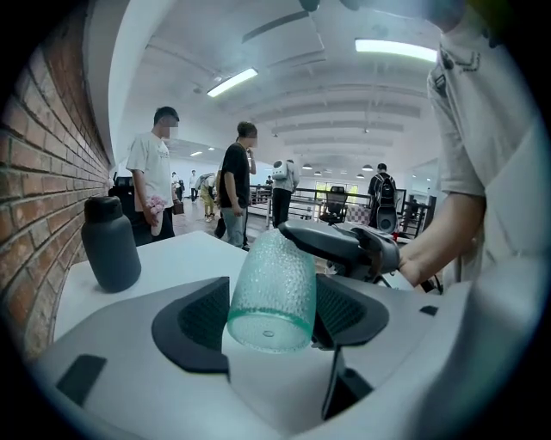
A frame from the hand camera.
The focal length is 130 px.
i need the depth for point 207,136 9 feet
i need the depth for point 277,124 13 feet
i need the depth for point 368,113 8 feet
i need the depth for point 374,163 14 feet
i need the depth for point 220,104 9 feet
